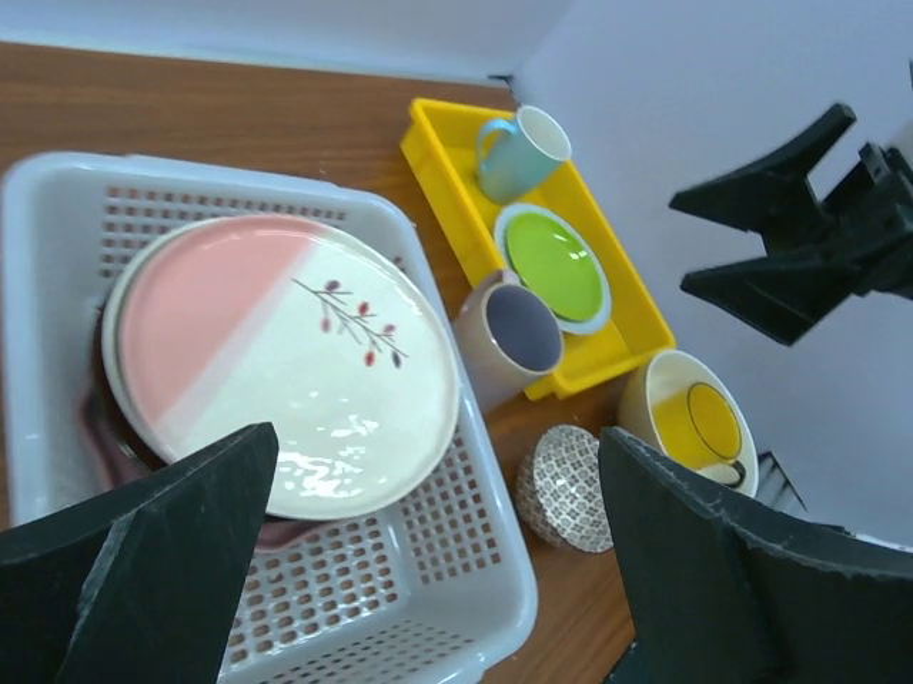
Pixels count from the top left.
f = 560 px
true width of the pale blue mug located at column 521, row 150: 11.9 centimetres
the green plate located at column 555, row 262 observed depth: 68.0 centimetres
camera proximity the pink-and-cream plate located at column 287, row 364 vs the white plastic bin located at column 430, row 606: the pink-and-cream plate
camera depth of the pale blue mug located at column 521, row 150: 64.5 centimetres
